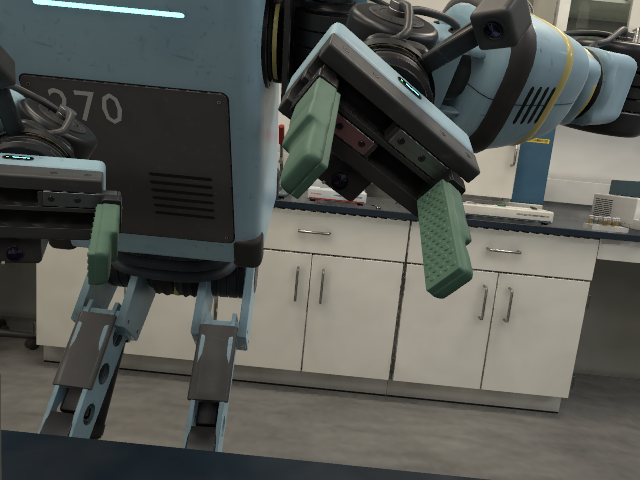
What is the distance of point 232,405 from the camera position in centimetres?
186.9

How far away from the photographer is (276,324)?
6.420 feet

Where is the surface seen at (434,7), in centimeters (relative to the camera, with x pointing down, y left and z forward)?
(-117.4, -57.8, 243.6)

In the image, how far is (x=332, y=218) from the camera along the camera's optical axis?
188.3cm

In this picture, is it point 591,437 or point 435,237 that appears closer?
point 435,237

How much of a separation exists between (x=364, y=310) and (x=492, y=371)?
58.4cm

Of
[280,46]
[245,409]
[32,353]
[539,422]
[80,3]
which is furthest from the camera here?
[32,353]

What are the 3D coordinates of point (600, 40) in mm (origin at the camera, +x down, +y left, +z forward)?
(-192, -271, 465)

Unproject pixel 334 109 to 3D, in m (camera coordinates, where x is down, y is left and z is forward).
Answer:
(-0.061, -0.007, 0.225)

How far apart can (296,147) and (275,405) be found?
1844mm

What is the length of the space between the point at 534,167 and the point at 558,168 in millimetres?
696

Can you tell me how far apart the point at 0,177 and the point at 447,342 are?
185.1 cm

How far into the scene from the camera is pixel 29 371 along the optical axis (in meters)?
1.981

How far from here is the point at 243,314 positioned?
2.760 ft

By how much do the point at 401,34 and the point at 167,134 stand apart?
0.412 m

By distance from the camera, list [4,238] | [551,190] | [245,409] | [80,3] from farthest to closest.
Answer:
[551,190] → [245,409] → [80,3] → [4,238]

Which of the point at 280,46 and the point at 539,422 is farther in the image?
the point at 539,422

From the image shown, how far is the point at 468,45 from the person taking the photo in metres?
0.289

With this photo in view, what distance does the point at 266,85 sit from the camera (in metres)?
0.641

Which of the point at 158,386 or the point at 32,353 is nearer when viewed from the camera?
the point at 158,386

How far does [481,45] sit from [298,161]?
0.166 metres

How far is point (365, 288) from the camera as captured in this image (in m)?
1.925

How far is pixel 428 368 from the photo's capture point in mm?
1972
